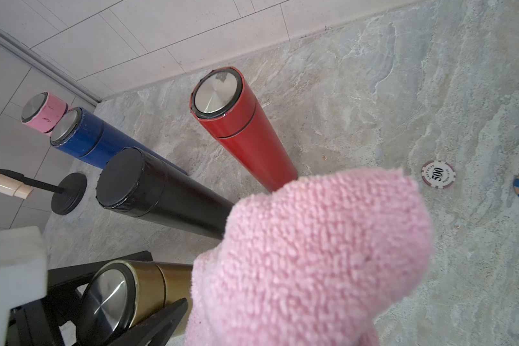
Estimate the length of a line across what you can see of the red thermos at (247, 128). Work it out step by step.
True size ≈ 6.0 cm
Edges: (221, 144), (267, 117)
Size in the image = √((267 − 221)² + (144 − 117)²) = 53 px
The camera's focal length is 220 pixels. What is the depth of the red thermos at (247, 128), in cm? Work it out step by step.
Depth = focal length × true size / size in the image = 220 × 6.0 / 53 = 24.9 cm
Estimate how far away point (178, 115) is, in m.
0.596
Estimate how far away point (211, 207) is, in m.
0.305
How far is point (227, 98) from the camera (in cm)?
20.9
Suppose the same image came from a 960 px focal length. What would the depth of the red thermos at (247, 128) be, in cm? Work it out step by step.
Depth = focal length × true size / size in the image = 960 × 6.0 / 53 = 108.7 cm
